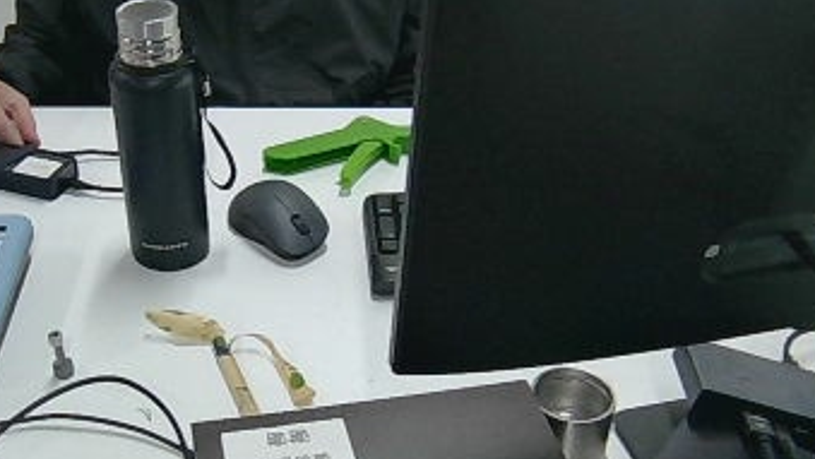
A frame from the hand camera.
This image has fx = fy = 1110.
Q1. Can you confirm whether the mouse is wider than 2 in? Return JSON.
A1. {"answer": true}

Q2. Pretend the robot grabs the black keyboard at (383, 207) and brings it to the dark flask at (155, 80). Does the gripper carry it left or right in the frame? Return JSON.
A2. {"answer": "left"}

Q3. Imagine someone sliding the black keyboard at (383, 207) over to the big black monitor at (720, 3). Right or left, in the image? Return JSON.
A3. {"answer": "right"}

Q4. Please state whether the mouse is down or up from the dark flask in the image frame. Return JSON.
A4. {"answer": "down"}

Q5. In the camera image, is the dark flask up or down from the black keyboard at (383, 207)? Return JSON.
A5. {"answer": "up"}

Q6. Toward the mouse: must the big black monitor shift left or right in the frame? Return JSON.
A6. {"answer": "left"}

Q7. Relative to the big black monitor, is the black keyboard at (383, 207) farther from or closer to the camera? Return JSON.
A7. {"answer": "farther"}

